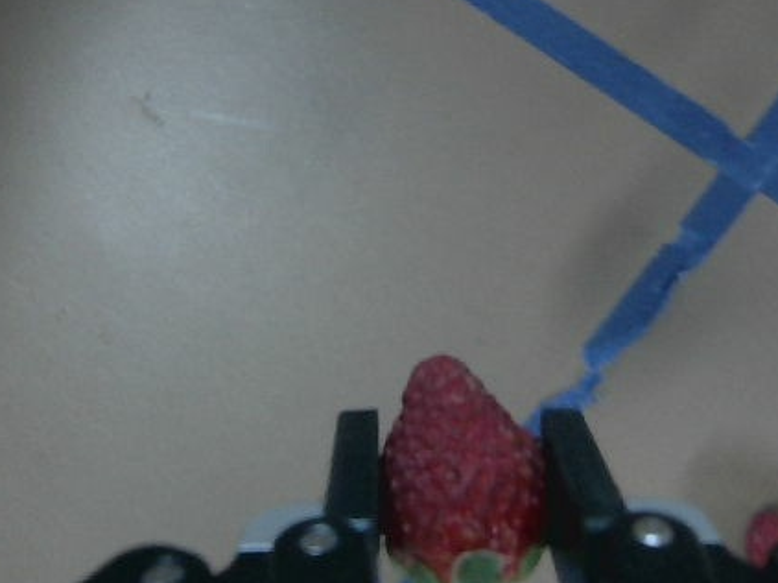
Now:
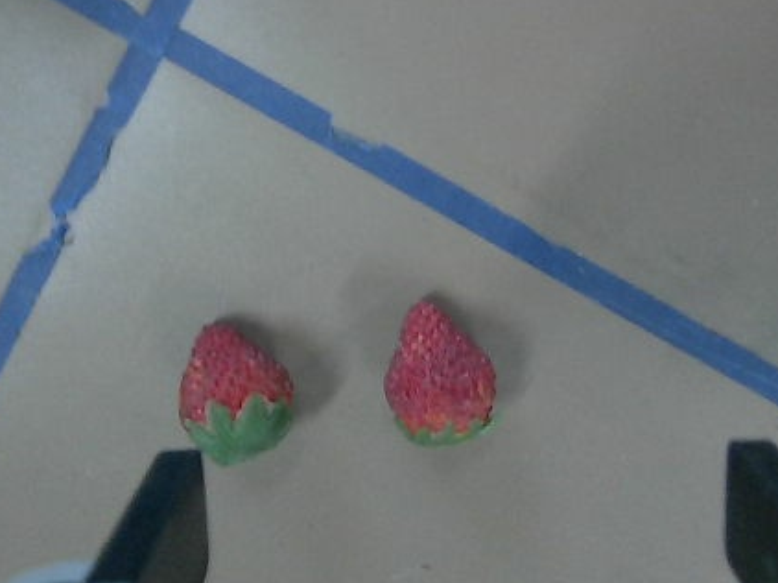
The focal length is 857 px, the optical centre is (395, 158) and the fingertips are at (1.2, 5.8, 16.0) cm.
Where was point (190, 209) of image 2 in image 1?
[759, 373]
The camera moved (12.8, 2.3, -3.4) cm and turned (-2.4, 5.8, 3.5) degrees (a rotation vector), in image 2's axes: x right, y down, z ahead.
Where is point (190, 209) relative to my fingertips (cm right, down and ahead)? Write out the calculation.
Match in image 1: (759, 373)
Lens distortion: small
Without the rotation = (759, 373) rotated by (2.4, -5.8, -3.5) degrees = (668, 309)
Shift in x = 668 - 190 = 478 px
Pixels from centre = 668 - 395 = 273 px
Depth = (focal length * move right - pixels from centre * move ahead) / shift = (857 * 12.8 - 273 * (-3.4)) / 478 = (10969.6 - (-928.2)) / 478 = 11897.8 / 478 = 24.9 cm
Right of the camera = (x - centre x) * depth / focal length = (190 - 395) * 24.9 / 857 = -6.0 cm
Down from the camera = (y - centre y) * depth / focal length = (209 - 158) * 24.9 / 857 = 1.5 cm
Offset = (right, down, depth) - fingertips = (-6.0, 1.5, 24.9) - (1.2, 5.8, 16.0) = (-7.2, -4.3, 8.9) cm
Between the fingers? no
